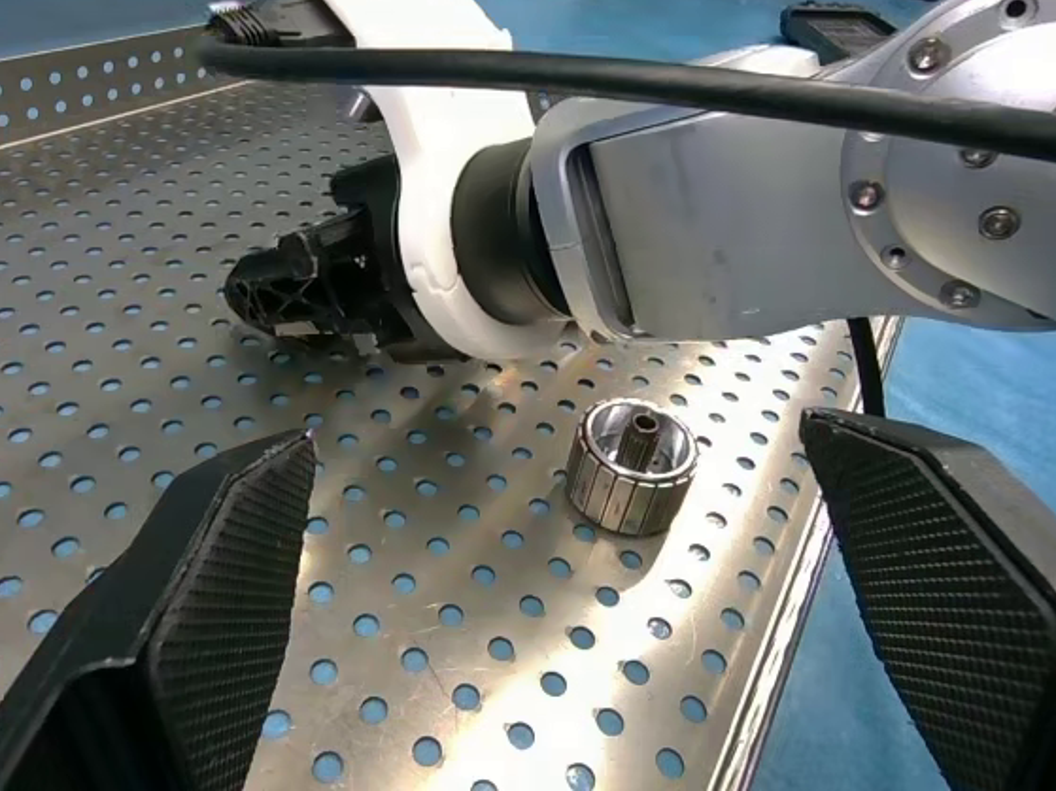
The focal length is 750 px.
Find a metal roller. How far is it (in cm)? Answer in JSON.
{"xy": [631, 461], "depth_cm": 20.3}
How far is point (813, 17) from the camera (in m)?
0.700
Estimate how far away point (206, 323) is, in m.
0.264
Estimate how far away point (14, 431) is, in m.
0.215
